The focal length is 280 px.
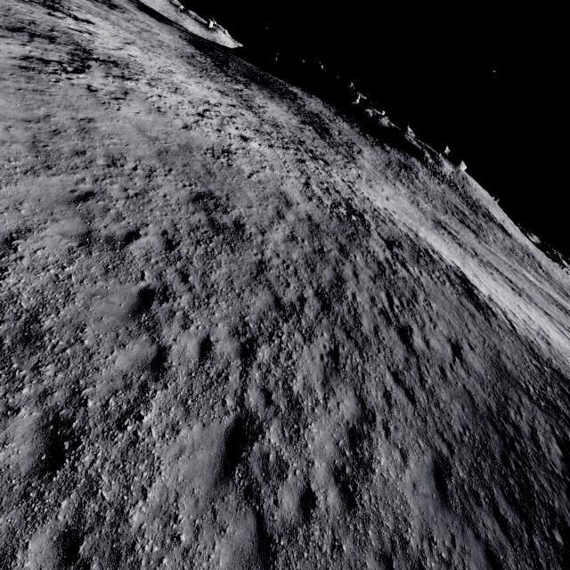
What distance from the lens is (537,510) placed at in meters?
8.34

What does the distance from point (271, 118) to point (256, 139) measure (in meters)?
19.0

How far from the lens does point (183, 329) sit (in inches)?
287

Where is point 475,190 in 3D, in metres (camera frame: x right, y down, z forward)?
(52.67, -26.27, 78.94)

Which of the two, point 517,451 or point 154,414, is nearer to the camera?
point 154,414

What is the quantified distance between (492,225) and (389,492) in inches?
2884

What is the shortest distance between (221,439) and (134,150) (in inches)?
449

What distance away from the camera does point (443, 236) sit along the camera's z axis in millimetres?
34531

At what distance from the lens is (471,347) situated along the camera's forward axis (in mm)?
13320

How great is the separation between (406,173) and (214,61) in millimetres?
42862

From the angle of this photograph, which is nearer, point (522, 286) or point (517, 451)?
point (517, 451)

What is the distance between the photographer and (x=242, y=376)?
721 cm

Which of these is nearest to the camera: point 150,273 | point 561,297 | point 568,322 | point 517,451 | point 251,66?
point 150,273

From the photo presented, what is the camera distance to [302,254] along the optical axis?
40.7ft

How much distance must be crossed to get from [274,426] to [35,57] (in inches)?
715

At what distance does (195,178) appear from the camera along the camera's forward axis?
1243 cm

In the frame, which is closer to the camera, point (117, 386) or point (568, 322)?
point (117, 386)

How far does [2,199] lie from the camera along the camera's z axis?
7215mm

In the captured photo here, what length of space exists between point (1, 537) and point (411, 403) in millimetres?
9586

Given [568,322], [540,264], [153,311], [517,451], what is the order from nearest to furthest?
[153,311] → [517,451] → [568,322] → [540,264]

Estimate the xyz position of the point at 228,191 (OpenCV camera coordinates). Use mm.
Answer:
(-2586, -4256, 13031)

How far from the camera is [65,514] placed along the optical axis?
172 inches

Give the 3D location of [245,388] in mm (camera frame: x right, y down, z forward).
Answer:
(-977, 2557, 7023)
